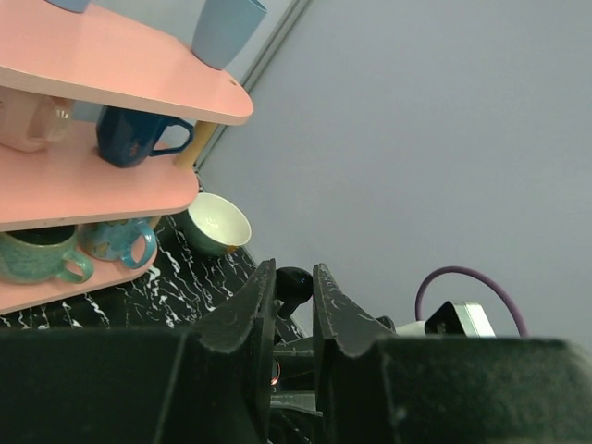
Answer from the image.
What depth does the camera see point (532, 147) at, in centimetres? roughly 60.7 cm
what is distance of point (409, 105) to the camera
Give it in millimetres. roughly 715 mm
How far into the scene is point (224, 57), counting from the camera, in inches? roughly 20.3 in
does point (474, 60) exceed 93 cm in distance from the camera no
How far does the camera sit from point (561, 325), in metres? roughly 0.607 m
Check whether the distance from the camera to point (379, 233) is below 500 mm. no
